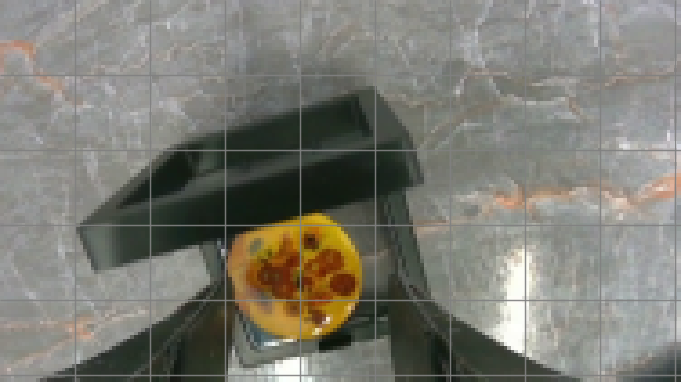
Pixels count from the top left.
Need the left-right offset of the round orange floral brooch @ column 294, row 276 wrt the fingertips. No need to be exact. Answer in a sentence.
It's 5 mm to the left.
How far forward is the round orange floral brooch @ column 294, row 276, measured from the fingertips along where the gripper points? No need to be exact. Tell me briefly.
Approximately 7 mm.
